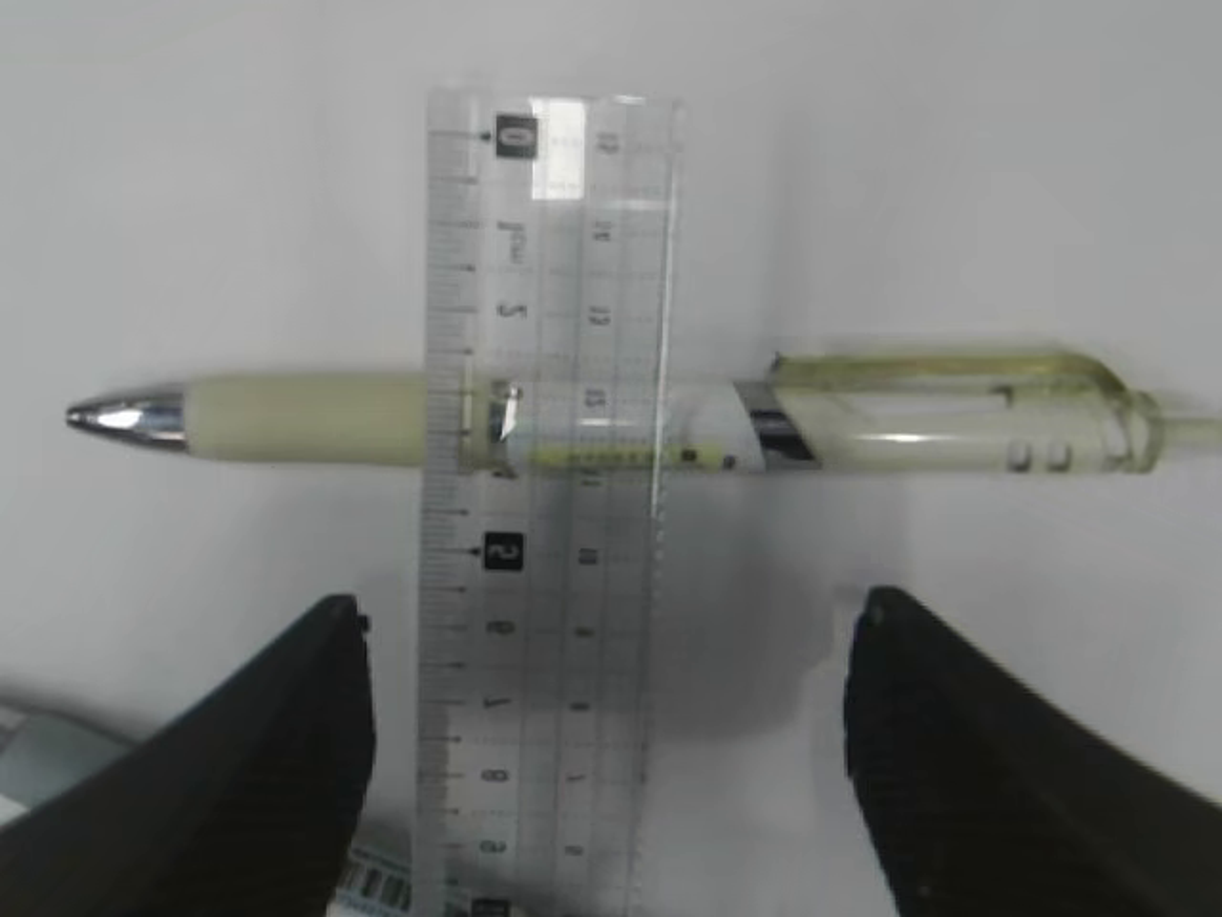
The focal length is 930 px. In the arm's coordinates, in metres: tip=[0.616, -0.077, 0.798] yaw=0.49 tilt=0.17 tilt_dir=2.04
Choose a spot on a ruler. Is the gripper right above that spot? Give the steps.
Ruler: pixel (548, 190)
Going straight down, the gripper lands at: (606, 619)
Gap right in the image: about -0.006 m
Gap up in the image: about 0.054 m
Image right, in the arm's axes = (cos(yaw), sin(yaw)) = (cos(0.49), sin(0.49)) = (0.882, 0.471)
Image up, in the arm's axes = (-sin(yaw), cos(yaw)) = (-0.471, 0.882)
Move = gap right * image right + gap up * image up = -0.006 * (0.882, 0.471) + 0.054 * (-0.471, 0.882) = (-0.031, 0.045) m
New position = tip + move = (0.616, -0.077) + (-0.031, 0.045) = (0.585, -0.032) m
Distance to move = sqrt((-0.031)^2 + 0.045^2) = 0.055 m
Lined up (within 0.02 m)? 0.055 >= 0.02, so no
